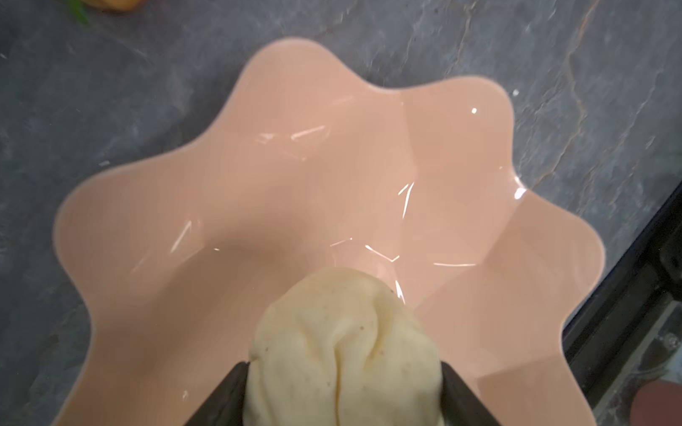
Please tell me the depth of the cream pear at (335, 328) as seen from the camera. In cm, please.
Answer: 8.1 cm
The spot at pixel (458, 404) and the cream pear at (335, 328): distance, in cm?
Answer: 3.6 cm
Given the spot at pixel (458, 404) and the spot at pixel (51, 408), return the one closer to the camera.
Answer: the spot at pixel (458, 404)
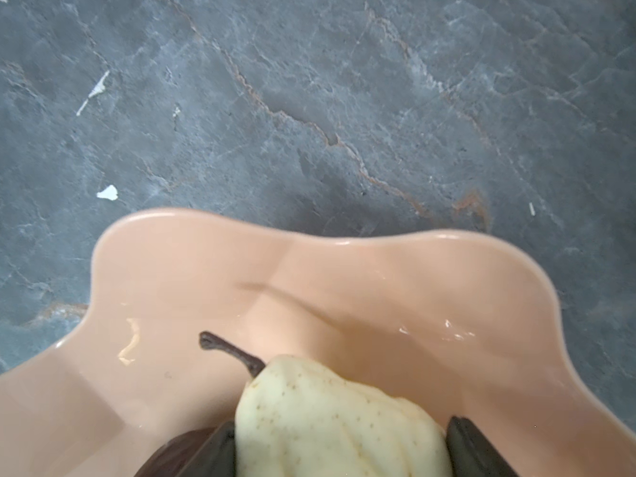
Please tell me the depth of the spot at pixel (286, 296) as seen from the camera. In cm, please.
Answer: 12.0 cm
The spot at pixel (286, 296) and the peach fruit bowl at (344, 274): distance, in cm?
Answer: 2.7 cm
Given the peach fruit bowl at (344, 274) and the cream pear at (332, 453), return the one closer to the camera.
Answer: the cream pear
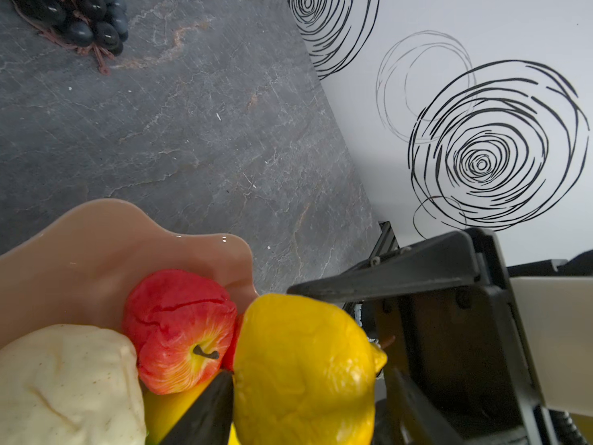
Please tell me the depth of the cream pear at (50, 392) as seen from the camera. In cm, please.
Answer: 12.3 cm
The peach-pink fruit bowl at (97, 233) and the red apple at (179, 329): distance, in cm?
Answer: 7.2 cm
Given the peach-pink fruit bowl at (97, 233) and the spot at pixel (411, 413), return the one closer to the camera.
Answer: the spot at pixel (411, 413)
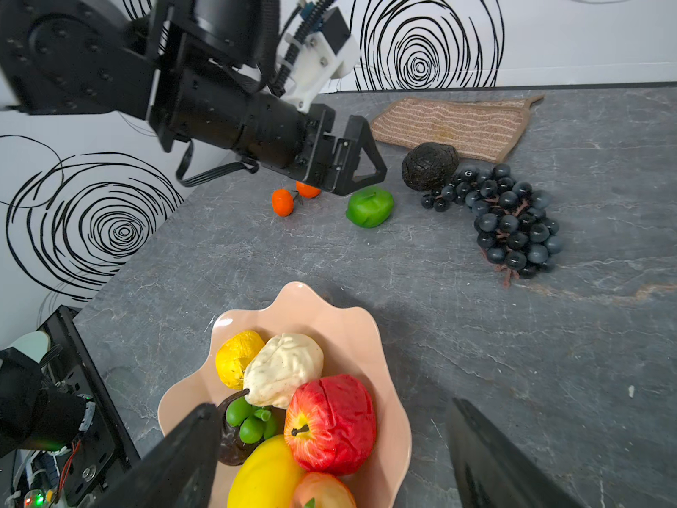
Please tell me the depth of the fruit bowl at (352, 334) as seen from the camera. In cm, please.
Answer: 28.5 cm
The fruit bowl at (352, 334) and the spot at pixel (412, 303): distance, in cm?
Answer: 8.8 cm
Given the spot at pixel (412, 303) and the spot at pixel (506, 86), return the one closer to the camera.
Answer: the spot at pixel (412, 303)
